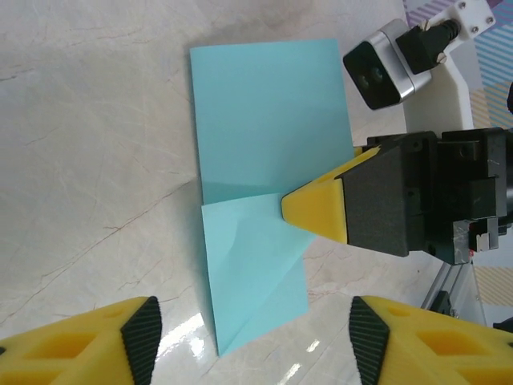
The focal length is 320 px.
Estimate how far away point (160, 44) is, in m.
0.19
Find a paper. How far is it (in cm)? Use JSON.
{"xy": [273, 130], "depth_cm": 20.1}
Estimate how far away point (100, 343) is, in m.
0.06
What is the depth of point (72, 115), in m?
0.15
